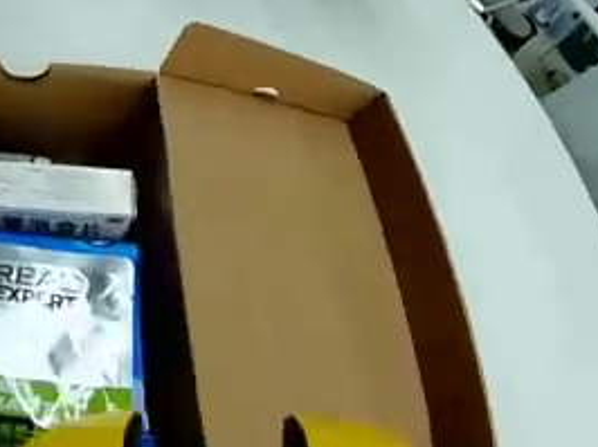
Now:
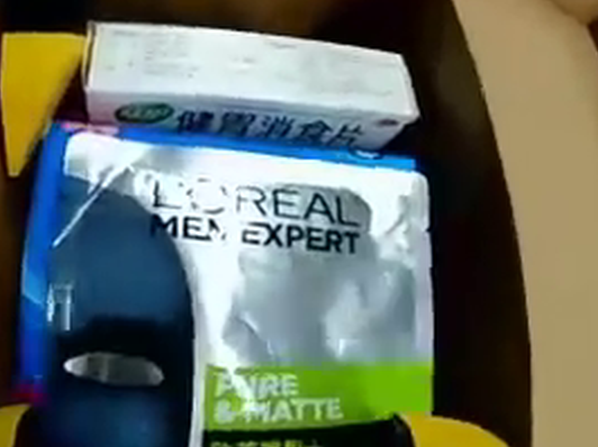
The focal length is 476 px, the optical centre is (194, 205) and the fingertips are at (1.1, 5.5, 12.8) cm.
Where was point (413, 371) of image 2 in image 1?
[115, 387]
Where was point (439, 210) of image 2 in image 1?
[148, 282]
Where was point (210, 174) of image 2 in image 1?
out of view
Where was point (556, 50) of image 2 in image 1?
[291, 149]
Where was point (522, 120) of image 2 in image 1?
[214, 213]
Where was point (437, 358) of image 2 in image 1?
[145, 378]
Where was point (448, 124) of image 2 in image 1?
[160, 220]
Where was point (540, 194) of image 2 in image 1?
[221, 268]
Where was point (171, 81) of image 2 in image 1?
out of view
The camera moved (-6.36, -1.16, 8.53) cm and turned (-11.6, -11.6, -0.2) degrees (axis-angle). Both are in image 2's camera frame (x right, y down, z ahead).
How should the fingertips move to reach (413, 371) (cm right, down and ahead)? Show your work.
Match in image 1: (115, 387)
Lens distortion: too large to triangulate
Depth: about 13.6 cm
Right of the camera: about 7.1 cm
Down from the camera: about 5.4 cm
From the fingertips = (right, down, depth) - fingertips = (7.1, 5.4, 13.6) - (1.1, 5.5, 12.8) = (6.0, -0.1, 0.8) cm
Would the fingertips close on that exact spot? no
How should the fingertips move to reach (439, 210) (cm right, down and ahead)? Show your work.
Match in image 1: (148, 282)
Lens distortion: too large to triangulate
Depth: about 15.7 cm
Right of the camera: about 8.9 cm
Down from the camera: about 0.2 cm
From the fingertips = (right, down, depth) - fingertips = (8.9, 0.2, 15.7) - (1.1, 5.5, 12.8) = (7.8, -5.3, 2.9) cm
Would the fingertips close on that exact spot? no
